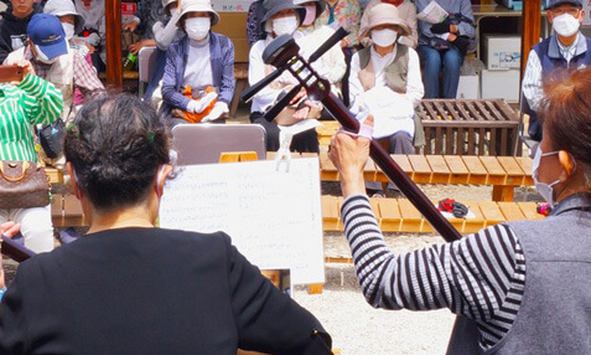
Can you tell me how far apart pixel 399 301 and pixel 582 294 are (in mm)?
357

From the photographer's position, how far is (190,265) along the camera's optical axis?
2.33 m

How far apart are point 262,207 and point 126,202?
3.66ft

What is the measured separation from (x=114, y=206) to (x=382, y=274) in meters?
0.56

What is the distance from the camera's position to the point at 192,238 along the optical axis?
2.37 m

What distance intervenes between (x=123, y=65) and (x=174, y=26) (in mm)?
2341

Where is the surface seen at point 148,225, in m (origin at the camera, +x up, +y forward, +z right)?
(-0.09, 2.43, -0.29)

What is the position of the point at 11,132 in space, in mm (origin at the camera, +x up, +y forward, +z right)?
(217, 5916, -1364)

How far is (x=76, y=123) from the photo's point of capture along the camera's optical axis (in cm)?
247

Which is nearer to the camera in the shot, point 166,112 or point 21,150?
point 21,150

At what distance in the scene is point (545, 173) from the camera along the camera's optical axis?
8.41 feet

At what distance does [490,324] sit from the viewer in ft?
8.06

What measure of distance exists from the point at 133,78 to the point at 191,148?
5060 mm

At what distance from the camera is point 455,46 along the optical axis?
10205 millimetres

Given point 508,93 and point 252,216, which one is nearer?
point 252,216

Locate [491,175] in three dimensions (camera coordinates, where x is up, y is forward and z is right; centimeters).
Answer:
(1, 691, 108)

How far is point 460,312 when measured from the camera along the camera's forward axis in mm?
2472

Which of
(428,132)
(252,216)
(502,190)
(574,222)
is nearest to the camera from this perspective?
(574,222)

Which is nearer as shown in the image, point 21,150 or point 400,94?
point 21,150

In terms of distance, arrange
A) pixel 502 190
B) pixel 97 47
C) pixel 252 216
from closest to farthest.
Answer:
pixel 252 216 < pixel 502 190 < pixel 97 47

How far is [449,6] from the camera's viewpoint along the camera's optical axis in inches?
402

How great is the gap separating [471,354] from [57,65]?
5.30m

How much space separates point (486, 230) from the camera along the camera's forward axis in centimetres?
249
